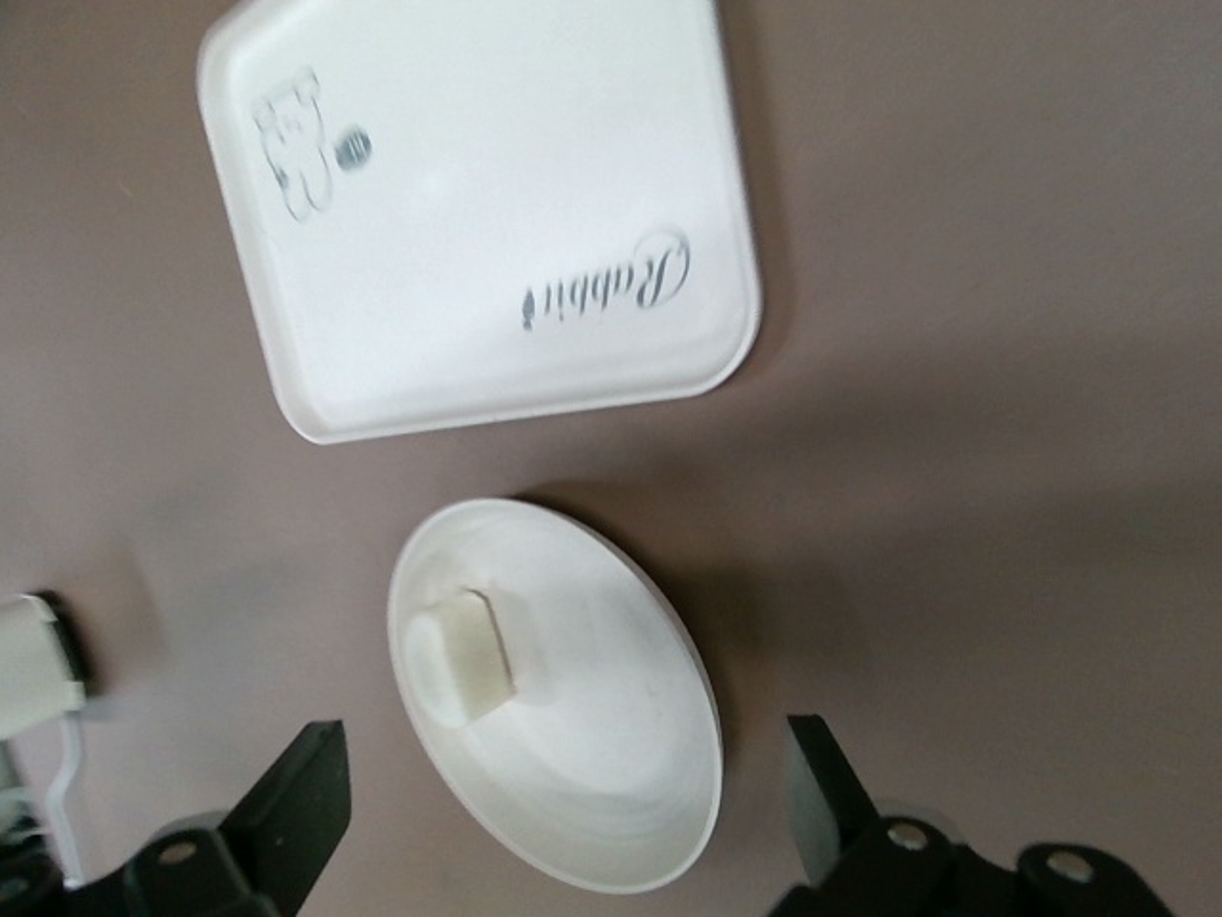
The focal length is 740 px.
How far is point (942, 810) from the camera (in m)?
0.27
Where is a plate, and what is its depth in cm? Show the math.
Pixel: (592, 746)
Edge pixels: (438, 514), (678, 875)
Apparent span = sqrt((678 - 438)**2 + (875 - 514)**2) = 433 px
Physical span ~ 19.7 cm
Distance from the camera = focal length * physical span / apparent span = 740 * 19.7 / 433 = 33.7 cm
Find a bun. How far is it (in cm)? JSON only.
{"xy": [459, 654], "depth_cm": 36.0}
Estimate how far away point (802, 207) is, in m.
0.25
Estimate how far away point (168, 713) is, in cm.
69.3
